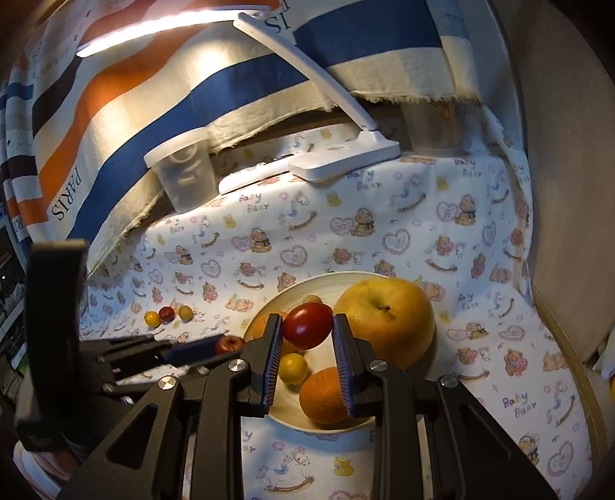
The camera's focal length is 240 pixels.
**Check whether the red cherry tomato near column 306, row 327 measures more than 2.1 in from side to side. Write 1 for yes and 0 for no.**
0

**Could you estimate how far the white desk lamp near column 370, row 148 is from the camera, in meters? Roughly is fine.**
0.24 m

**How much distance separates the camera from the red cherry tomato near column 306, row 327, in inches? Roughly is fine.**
4 in

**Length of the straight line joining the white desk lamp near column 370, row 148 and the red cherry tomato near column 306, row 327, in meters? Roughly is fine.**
0.22 m

